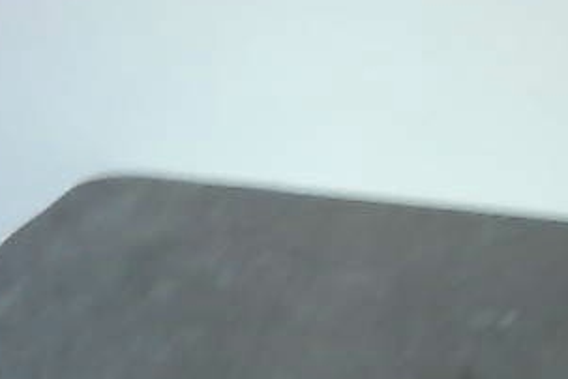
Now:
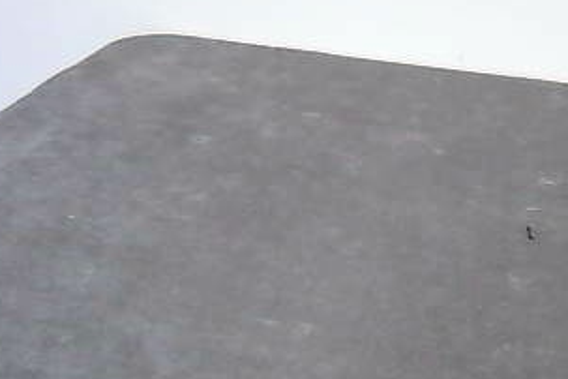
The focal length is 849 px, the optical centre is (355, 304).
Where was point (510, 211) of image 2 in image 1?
[448, 354]
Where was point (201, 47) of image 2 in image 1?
[161, 187]
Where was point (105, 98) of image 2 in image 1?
[72, 248]
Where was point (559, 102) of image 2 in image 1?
[493, 234]
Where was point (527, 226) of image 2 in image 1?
[463, 370]
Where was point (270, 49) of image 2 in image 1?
[226, 187]
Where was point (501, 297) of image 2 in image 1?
out of view
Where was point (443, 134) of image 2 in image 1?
[387, 273]
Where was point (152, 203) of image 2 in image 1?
[119, 362]
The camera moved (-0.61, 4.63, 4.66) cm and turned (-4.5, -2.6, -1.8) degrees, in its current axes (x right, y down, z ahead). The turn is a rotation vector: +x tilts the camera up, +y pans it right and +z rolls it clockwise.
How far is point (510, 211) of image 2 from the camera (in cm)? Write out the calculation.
In image 1: (448, 354)
Lens distortion: small
Corrected for the turn = (448, 354) rotated by (4.5, 2.6, 1.8) degrees = (486, 291)
Shift in y = 291 - 211 = 80 px
Pixels from centre = 291 - 304 = -13 px
Depth = (focal length × move down - pixels from centre × move ahead) / shift = (849 × 4.63 - (-13) × 4.66) / 80 = (3930.87 - (-60.58)) / 80 = 3991.45 / 80 = 49.9 cm
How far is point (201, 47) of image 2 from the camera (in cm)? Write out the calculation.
In image 1: (161, 187)
Lens distortion: small
Corrected for the turn = (161, 187) rotated by (4.5, 2.6, 1.8) degrees = (204, 114)
Shift in y = 114 - 47 = 67 px
Pixels from centre = 114 - 304 = -190 px
Depth = (focal length × move down - pixels from centre × move ahead) / shift = (849 × 4.63 - (-190) × 4.66) / 67 = (3930.87 - (-885.4)) / 67 = 4816.27 / 67 = 71.9 cm
